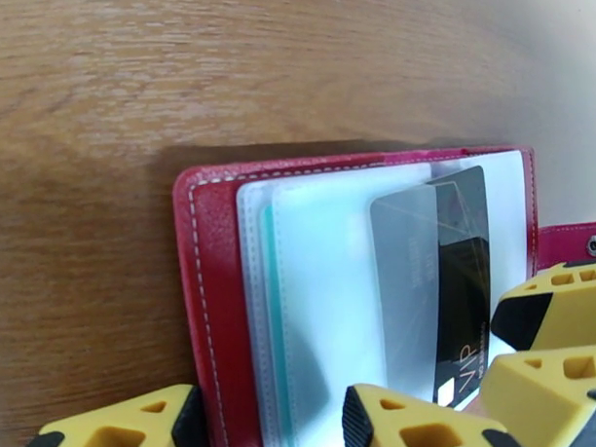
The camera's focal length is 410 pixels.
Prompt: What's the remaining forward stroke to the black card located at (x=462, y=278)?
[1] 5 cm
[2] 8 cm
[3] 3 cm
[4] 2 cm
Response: [3] 3 cm

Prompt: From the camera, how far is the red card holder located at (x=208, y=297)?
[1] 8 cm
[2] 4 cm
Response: [1] 8 cm

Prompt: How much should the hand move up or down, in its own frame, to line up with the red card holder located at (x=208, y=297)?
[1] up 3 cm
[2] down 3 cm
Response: [1] up 3 cm

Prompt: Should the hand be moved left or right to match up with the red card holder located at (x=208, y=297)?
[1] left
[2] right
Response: [1] left

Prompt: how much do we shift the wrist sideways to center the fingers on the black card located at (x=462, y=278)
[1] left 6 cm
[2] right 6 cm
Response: [2] right 6 cm

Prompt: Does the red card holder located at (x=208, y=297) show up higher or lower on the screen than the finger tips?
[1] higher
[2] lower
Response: [1] higher

